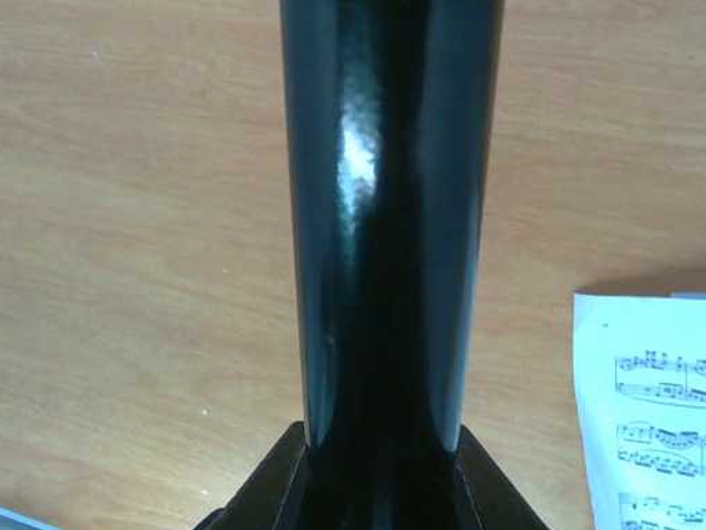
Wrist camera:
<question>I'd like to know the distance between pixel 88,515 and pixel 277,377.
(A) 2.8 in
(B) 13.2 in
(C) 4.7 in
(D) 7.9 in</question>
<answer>D</answer>
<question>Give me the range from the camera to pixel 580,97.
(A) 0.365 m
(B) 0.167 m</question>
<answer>A</answer>
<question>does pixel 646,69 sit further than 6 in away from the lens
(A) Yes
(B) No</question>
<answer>A</answer>
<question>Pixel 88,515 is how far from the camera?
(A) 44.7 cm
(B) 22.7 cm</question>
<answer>A</answer>
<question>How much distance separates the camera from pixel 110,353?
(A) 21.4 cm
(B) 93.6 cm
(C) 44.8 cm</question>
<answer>C</answer>
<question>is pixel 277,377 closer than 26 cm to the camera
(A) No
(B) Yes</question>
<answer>A</answer>
